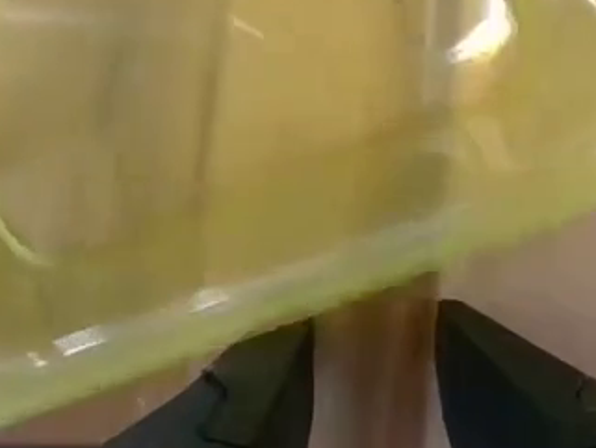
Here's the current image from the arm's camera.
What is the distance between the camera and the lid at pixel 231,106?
4.2 in
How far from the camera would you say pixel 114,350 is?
4.1 in
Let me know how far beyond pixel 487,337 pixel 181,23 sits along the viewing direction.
0.8 in
